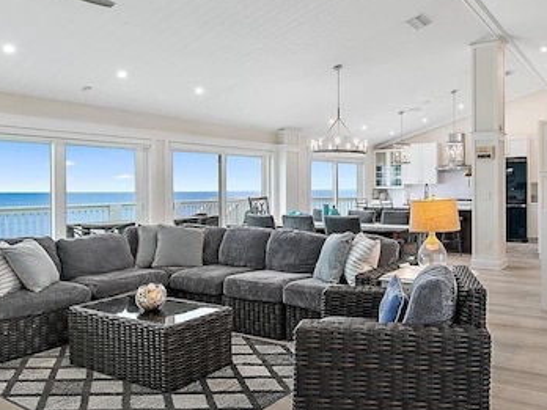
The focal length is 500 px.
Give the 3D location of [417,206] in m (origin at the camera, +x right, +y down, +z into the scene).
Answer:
(1.01, 0.01, 3.37)

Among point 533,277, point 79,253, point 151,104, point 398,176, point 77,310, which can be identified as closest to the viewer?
point 77,310

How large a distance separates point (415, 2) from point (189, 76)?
9.89 ft

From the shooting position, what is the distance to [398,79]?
27.0ft

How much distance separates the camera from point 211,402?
3.01 meters

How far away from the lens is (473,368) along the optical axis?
6.82 feet

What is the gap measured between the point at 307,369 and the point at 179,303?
1.85 meters

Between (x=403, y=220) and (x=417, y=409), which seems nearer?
(x=417, y=409)

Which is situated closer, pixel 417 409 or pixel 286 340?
pixel 417 409

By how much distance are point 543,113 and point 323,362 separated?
994 centimetres

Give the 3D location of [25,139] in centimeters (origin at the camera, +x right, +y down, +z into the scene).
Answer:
(-286, -78, 651)

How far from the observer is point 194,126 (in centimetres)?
833

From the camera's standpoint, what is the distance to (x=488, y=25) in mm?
6533

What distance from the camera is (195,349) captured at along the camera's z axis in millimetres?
3354

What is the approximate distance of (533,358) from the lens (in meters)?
3.31

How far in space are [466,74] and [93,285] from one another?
7.03m

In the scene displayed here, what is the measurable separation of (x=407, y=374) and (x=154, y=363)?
1.73m

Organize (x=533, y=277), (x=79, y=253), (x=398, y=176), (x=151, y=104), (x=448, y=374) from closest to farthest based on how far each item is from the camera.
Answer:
1. (x=448, y=374)
2. (x=79, y=253)
3. (x=533, y=277)
4. (x=151, y=104)
5. (x=398, y=176)

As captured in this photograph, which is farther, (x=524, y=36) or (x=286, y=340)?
(x=524, y=36)

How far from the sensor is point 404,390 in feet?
7.15

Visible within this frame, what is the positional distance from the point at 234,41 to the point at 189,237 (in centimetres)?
235

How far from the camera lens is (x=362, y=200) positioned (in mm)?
11872

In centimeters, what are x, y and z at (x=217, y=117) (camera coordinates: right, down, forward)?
(-86, -144, 841)
